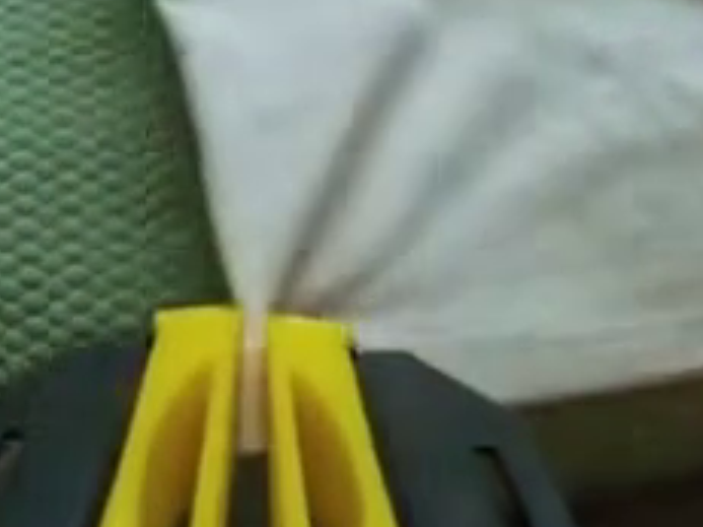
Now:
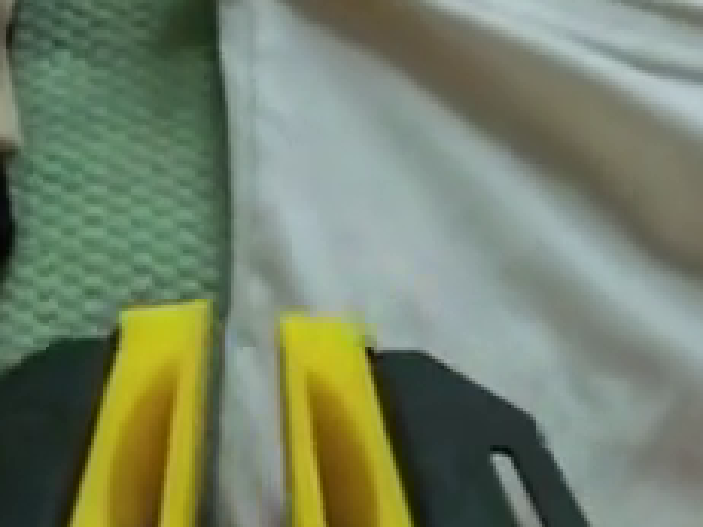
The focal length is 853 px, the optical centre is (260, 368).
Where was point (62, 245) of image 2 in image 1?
out of view
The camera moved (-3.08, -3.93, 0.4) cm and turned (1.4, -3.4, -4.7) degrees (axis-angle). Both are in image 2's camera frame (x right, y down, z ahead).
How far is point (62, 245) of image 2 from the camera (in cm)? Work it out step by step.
Match in image 1: out of view, so can't triangulate
Estimated depth ≈ 24.9 cm
